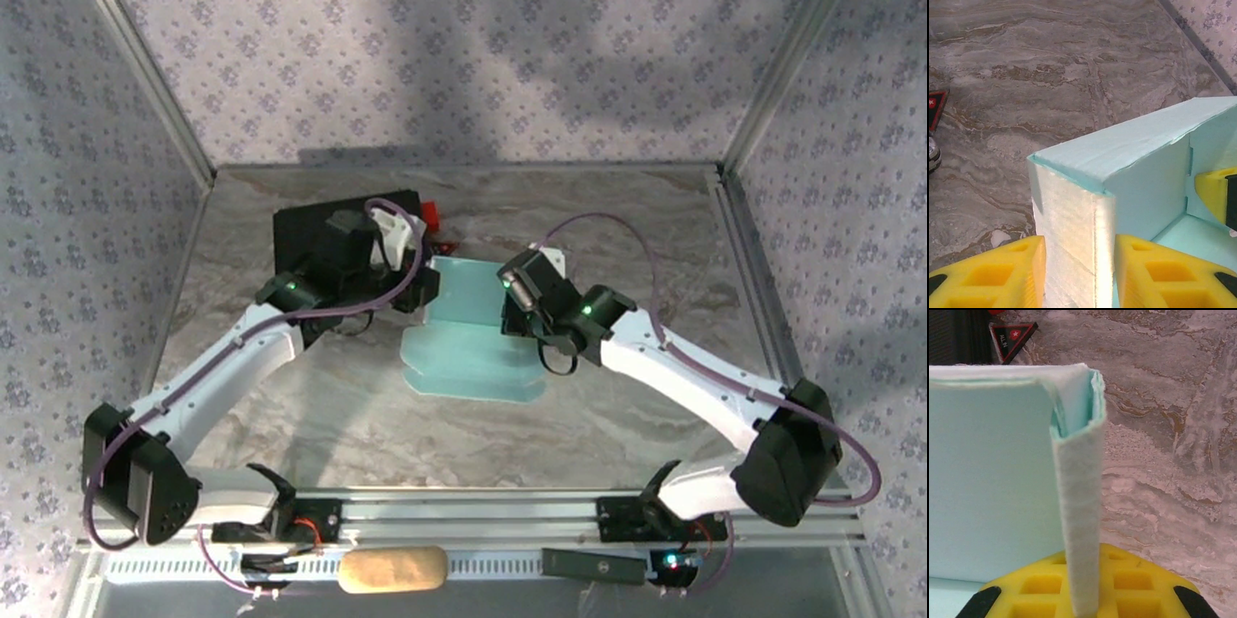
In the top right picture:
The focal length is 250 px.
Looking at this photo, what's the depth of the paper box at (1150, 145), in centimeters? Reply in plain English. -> By my estimate, the paper box at (1150, 145) is 9.2 cm from the camera.
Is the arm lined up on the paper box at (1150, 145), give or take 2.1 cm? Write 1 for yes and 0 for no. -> 0
